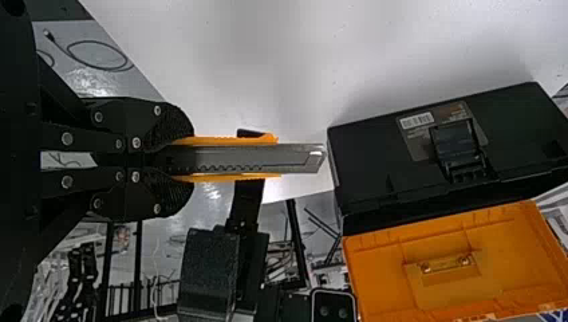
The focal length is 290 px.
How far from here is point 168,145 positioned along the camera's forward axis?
0.180 metres

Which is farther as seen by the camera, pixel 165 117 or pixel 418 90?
pixel 418 90

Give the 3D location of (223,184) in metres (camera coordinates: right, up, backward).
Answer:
(-0.521, -0.212, -2.487)

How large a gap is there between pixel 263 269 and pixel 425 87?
341 mm

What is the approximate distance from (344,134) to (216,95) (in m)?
0.209

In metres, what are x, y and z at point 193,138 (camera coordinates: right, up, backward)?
(-0.058, 0.013, -0.187)

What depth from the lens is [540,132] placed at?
0.401 m

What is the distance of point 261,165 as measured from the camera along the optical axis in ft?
0.635

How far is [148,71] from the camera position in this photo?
1.008 ft

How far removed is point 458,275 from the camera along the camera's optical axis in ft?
1.729

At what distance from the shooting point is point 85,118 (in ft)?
0.387

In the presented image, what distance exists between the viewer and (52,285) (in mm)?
2956

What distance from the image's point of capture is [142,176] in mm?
146

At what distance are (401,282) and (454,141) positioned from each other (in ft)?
0.953

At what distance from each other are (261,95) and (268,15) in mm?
117

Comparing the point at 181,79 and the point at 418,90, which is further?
the point at 418,90

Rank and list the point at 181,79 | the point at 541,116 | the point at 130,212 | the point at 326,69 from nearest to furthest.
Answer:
the point at 130,212 → the point at 181,79 → the point at 326,69 → the point at 541,116

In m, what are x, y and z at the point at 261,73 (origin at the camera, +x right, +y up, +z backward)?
(-0.026, 0.101, -0.338)

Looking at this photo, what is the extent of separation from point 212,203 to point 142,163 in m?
2.796

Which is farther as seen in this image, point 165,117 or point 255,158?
point 255,158

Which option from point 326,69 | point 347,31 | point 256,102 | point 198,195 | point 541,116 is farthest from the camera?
point 198,195

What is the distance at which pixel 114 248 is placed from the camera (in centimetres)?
343.0

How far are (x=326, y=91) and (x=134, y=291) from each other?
221.0cm
